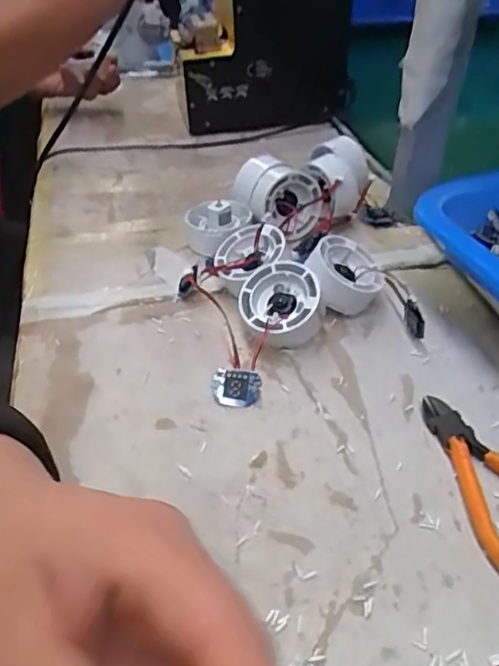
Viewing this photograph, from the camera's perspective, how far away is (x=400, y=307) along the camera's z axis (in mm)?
436

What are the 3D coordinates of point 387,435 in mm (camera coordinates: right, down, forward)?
(80, 59, 344)

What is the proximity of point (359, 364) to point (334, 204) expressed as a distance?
0.582 feet

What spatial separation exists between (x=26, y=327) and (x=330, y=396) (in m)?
0.217

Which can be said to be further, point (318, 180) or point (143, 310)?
point (318, 180)

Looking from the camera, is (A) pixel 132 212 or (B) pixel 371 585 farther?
(A) pixel 132 212

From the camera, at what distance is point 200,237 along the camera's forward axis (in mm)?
504

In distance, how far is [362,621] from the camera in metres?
0.254

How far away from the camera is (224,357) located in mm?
403

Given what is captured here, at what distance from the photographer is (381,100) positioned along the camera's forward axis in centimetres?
102.5

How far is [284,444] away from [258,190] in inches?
9.84

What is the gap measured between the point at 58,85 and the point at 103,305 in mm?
417

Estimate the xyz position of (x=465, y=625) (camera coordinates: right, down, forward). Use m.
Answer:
(0.094, 0.127, 0.253)

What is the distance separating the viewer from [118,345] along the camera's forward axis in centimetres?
40.7

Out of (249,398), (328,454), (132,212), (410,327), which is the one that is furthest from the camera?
(132,212)

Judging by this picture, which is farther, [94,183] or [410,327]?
[94,183]

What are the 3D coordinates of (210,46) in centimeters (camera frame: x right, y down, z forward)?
(-4.5, -32.4, 71.6)

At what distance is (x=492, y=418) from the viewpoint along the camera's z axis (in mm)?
349

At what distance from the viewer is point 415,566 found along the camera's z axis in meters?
0.278

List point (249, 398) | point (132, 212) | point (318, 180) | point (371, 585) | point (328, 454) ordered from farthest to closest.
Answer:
point (132, 212) → point (318, 180) → point (249, 398) → point (328, 454) → point (371, 585)

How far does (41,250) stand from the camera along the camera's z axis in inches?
19.85

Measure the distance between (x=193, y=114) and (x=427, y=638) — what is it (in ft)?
2.030

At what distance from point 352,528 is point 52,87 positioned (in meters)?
0.674
